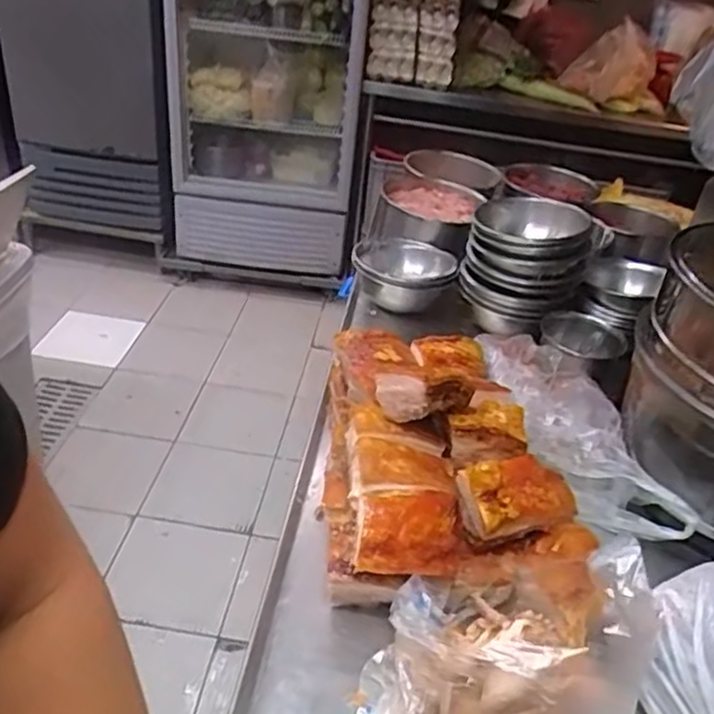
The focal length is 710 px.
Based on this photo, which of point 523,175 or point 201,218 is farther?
point 201,218

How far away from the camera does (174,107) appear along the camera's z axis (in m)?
2.588

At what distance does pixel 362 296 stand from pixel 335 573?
1.907 ft

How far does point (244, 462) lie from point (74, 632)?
1.718 m

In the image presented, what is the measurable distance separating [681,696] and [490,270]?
24.73 inches

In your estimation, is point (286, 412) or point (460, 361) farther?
point (286, 412)

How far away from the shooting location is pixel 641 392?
0.819 m

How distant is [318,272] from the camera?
2788 millimetres

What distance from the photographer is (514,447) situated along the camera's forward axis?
0.743 metres

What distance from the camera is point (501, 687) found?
21.51 inches

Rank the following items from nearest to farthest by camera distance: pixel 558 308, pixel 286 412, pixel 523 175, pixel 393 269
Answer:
pixel 558 308 → pixel 393 269 → pixel 523 175 → pixel 286 412

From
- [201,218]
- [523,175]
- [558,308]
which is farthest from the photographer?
[201,218]

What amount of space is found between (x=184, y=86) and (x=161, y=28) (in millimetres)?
204

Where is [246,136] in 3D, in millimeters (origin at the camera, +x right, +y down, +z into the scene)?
(-430, -854, 2744)

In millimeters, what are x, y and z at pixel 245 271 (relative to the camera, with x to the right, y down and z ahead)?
(-448, -341, 2835)

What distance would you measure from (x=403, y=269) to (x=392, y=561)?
64.9 cm

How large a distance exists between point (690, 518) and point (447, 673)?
0.359 meters

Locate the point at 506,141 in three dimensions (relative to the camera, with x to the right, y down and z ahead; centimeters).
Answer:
(58.1, -83.9, 275.1)

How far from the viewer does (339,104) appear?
2810mm

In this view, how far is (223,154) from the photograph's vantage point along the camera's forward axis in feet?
8.955

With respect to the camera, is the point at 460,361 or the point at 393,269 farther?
the point at 393,269

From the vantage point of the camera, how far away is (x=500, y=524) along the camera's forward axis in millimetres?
668

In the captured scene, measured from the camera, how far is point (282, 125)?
8.906ft
